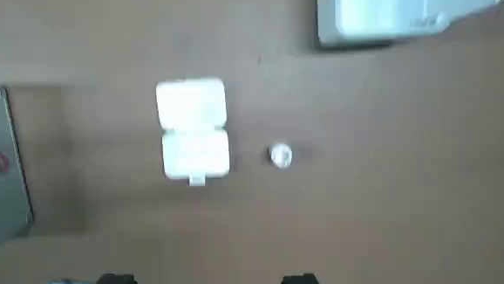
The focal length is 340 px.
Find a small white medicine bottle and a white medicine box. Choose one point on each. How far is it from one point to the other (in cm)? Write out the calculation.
Small white medicine bottle: at (281, 156), depth ≈ 54.3 cm
White medicine box: at (194, 140), depth ≈ 56.4 cm
Difference across the image ≈ 14.5 cm
Depth difference = 56.4 − 54.3 = 2.1 cm
Total distance = √(difference across the image² + depth difference²) = √(14.5² + 2.1²) = 14.7 cm
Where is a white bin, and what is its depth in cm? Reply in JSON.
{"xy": [403, 1], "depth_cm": 50.7}
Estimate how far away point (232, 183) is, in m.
0.60
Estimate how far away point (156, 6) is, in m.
0.53
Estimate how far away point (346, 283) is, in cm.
64.3
